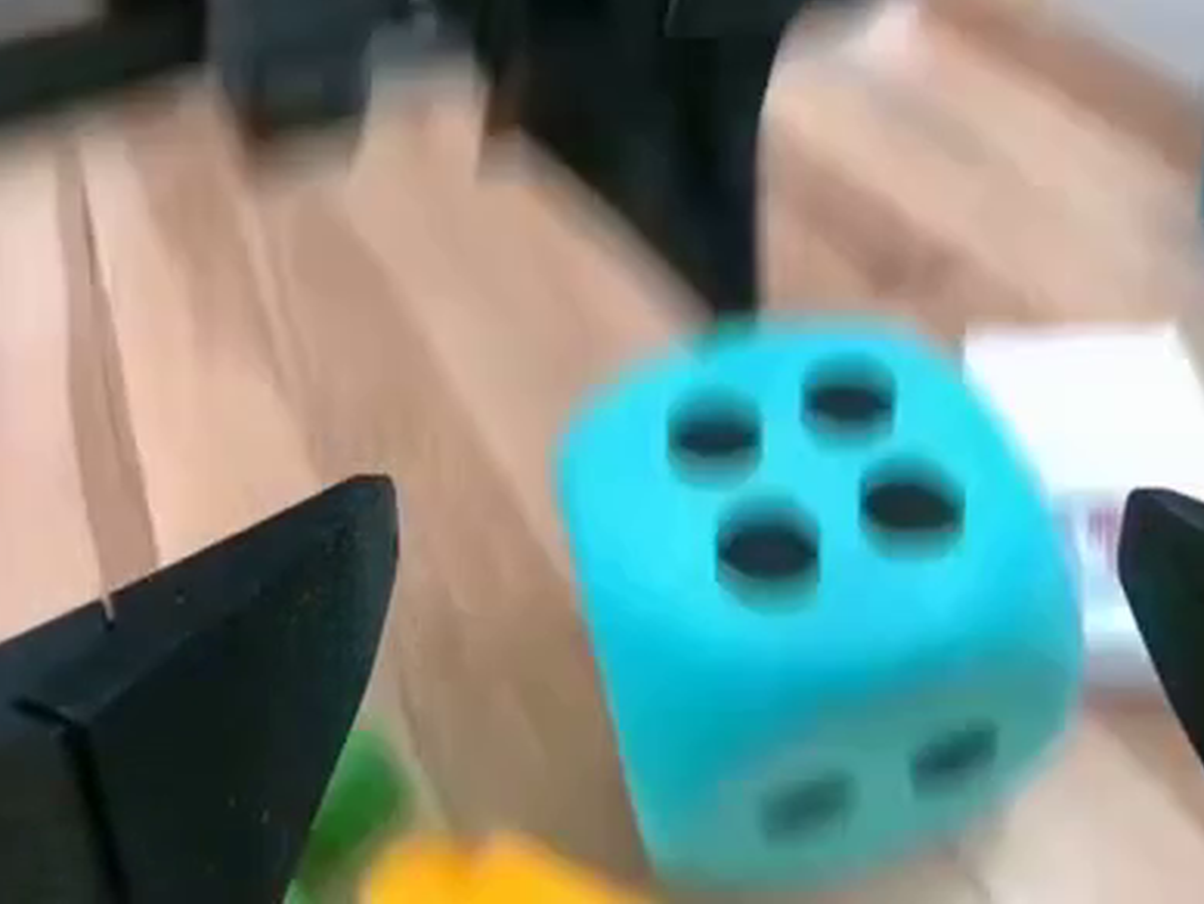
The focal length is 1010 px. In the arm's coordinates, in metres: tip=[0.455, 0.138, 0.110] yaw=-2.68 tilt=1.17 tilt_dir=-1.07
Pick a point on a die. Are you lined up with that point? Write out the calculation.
Die: pixel (824, 565)
Going straight down, the gripper lands at: (773, 733)
Error right in the picture ≈ 0.010 m
Error up in the picture ≈ 0.024 m
Picture right, in the arm's axes = (cos(yaw), sin(yaw)) = (cos(-2.68), sin(-2.68)) = (-0.895, -0.445)
Picture up, in the arm's axes = (-sin(yaw), cos(yaw)) = (0.445, -0.895)
Move = error right × picture right + error up × picture up = 0.010 × (-0.895, -0.445) + 0.024 × (0.445, -0.895) = (0.002, -0.026) m
Goal = tip + move = (0.455, 0.138) + (0.002, -0.026) = (0.457, 0.112) m
Length of the move = √(0.002² + (-0.026)²) = 0.026 m
Lined up (within 0.02 m)? 0.026 ≥ 0.02, so no
